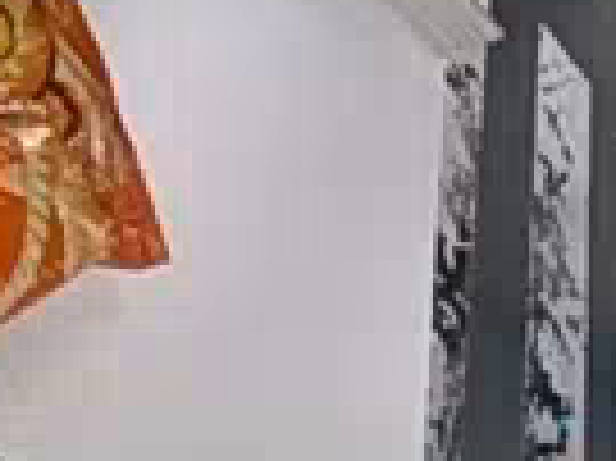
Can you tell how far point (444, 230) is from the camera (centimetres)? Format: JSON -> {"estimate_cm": 227.8}
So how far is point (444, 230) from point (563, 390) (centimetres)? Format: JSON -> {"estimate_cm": 74.5}
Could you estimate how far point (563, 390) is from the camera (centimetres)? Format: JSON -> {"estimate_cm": 272.6}
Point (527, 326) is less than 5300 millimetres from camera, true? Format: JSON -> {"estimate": true}
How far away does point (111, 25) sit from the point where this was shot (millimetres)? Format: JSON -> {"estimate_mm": 461}
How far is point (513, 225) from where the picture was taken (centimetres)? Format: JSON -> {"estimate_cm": 259.9}
